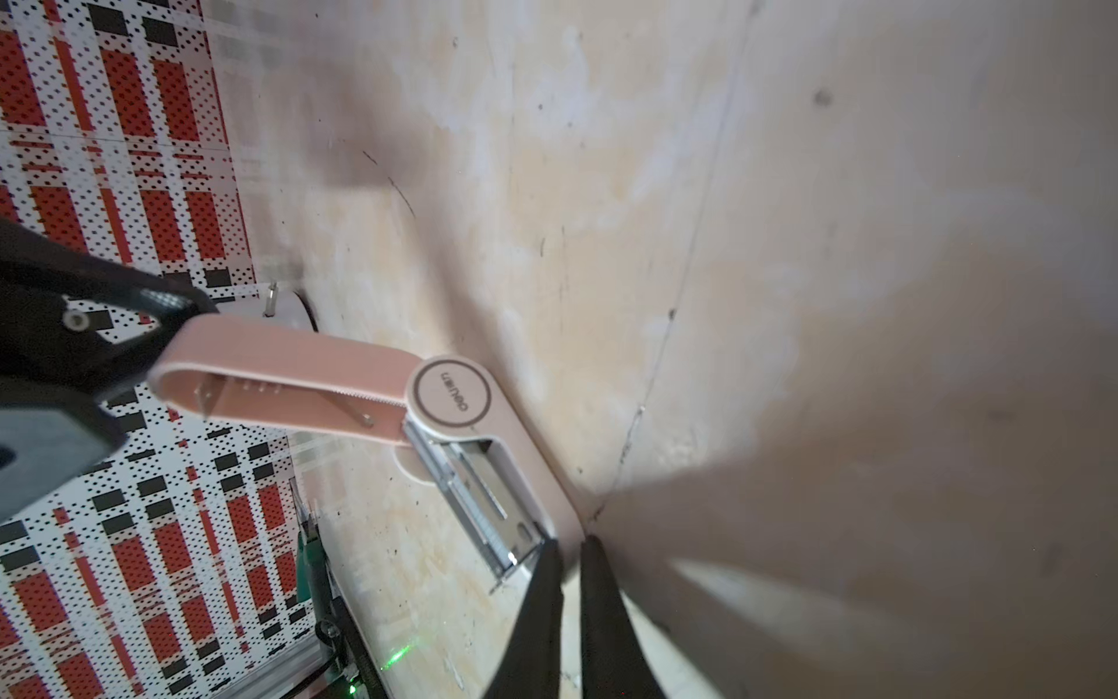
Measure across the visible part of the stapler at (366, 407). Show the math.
Real size ≈ 11.0 cm
Edge pixels: (197, 316), (579, 521)
Apparent size = √((579 - 197)² + (521 - 316)²) = 434 px
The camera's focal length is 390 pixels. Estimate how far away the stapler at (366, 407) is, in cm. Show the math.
Distance = focal length · real size / apparent size = 390 · 11.0 / 434 = 9.9 cm
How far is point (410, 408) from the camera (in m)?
0.101
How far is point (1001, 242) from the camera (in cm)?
4.0
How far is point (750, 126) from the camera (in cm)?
5.4
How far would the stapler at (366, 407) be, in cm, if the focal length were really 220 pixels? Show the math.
Distance = focal length · real size / apparent size = 220 · 11.0 / 434 = 5.6 cm
